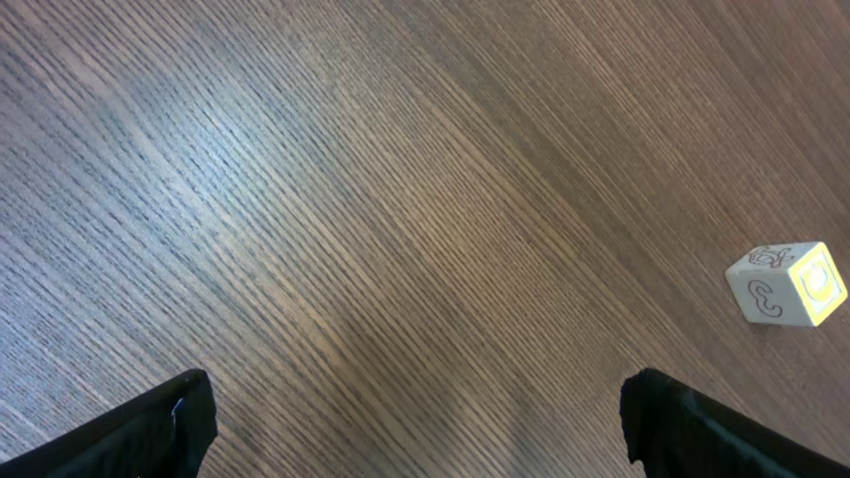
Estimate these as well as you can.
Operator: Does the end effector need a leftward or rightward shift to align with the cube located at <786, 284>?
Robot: Looks like right.
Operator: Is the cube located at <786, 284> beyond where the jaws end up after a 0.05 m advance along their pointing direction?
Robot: Yes
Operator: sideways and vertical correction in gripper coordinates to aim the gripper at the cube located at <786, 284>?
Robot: You'd move 0.166 m right and 0.032 m down.
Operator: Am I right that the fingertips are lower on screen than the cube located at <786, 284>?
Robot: Yes.
